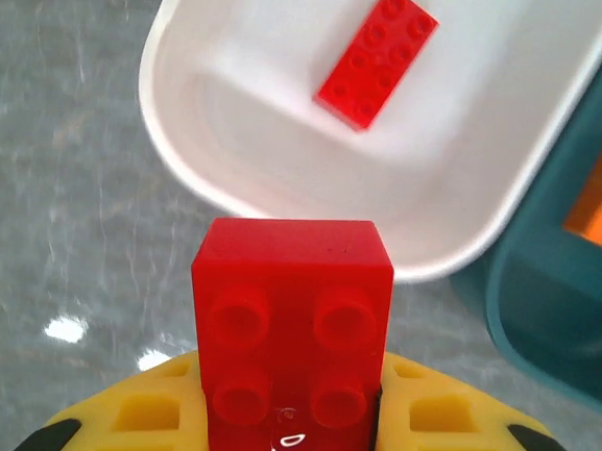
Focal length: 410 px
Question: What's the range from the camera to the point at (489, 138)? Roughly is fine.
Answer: 21 cm

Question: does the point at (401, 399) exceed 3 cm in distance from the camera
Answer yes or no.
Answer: yes

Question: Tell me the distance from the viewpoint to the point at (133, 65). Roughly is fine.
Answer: 21 cm

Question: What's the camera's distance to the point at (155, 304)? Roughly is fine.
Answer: 23 cm

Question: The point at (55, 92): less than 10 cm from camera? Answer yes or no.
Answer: no

